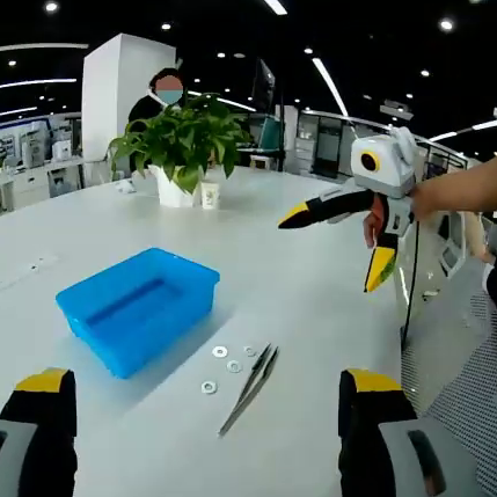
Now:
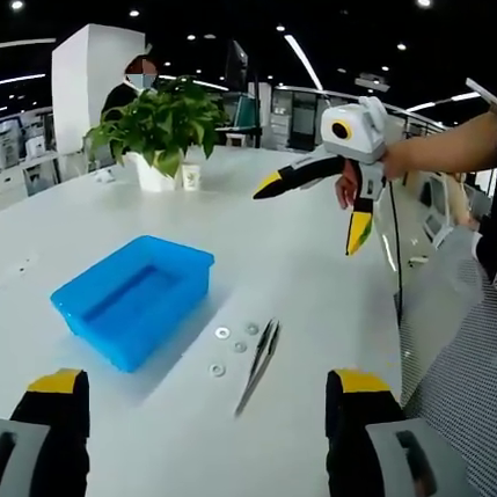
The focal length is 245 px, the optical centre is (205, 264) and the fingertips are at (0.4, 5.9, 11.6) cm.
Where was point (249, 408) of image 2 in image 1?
[236, 427]
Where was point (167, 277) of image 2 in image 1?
[172, 290]
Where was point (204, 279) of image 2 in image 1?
[209, 297]
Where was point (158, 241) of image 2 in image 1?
[166, 254]
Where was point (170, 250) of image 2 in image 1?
[178, 265]
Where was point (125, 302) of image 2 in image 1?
[129, 311]
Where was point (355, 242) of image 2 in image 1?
[374, 279]
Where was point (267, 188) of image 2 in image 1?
[292, 218]
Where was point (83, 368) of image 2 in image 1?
[71, 369]
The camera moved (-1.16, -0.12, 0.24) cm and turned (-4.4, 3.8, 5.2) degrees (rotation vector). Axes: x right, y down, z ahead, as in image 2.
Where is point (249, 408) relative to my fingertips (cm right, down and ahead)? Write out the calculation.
Match in image 1: (236, 427)
Lens distortion: too large to triangulate
Depth ≈ 18.6 cm
Right of the camera ≈ 3.8 cm
Down from the camera ≈ 12.6 cm
From the fingertips = (right, down, depth) − fingertips = (3.8, 12.6, 18.6) − (0.4, 5.9, 11.6) = (3.4, 6.7, 7.0) cm
Would the fingertips close on that exact spot? no
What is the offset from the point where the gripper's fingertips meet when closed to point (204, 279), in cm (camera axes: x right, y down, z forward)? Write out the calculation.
Match in image 1: (209, 297)
Lens distortion: small
With the camera's turn undone = (209, 297) rotated by (4.4, -3.8, -5.2) degrees = (195, 278)
Shift in x = 195 − 204 = -9 px, too small to triangulate
Depth ≈ 29.6 cm
Right of the camera = (x − centre x) × depth ÷ focal length = (204 − 205) × 29.6 ÷ 245 = -0.1 cm
Down from the camera = (y − centre y) × depth ÷ focal length = (279 − 264) × 29.6 ÷ 245 = 1.8 cm
From the fingertips = (right, down, depth) − fingertips = (-0.1, 1.8, 29.6) − (0.4, 5.9, 11.6) = (-0.5, -4.1, 18.0) cm
Would the fingertips close on that exact spot? no
